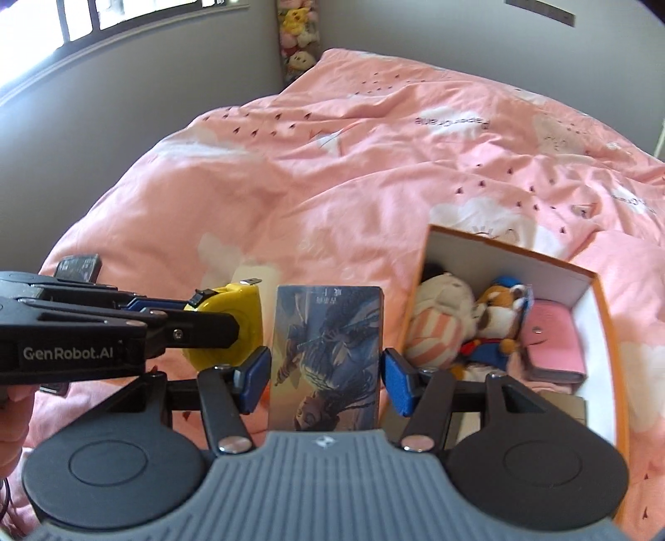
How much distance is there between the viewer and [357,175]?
1.634 ft

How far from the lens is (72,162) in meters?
0.886

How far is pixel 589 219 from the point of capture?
0.435m

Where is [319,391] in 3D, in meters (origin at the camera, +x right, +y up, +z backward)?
(-0.003, -0.050, -0.137)

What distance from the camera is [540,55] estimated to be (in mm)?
1104

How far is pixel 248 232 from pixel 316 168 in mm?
172

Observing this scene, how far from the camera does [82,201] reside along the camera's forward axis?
100.2 cm

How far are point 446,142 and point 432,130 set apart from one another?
45 mm

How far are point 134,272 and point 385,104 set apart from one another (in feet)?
2.105

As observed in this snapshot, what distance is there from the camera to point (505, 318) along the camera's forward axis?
0.265m

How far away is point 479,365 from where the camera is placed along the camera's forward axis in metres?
0.271

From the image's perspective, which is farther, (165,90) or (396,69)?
(165,90)

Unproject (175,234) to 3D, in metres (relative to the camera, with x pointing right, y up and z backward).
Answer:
(-0.177, 0.054, -0.334)

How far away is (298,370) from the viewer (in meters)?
0.142

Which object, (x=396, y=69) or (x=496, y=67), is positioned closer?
(x=396, y=69)

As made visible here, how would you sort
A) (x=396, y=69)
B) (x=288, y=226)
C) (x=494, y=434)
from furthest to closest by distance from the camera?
1. (x=396, y=69)
2. (x=288, y=226)
3. (x=494, y=434)

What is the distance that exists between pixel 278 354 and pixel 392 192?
0.375 metres

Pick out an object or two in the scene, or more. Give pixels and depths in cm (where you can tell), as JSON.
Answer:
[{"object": "striped plush", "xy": [437, 328], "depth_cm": 27.5}, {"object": "fox plush", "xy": [496, 312], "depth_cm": 27.1}, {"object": "orange box", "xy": [607, 341]}, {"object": "pink wallet", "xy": [552, 341], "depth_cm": 26.5}, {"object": "pink bed", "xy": [332, 175], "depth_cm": 50.2}, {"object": "picture card", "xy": [326, 357], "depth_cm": 14.2}]
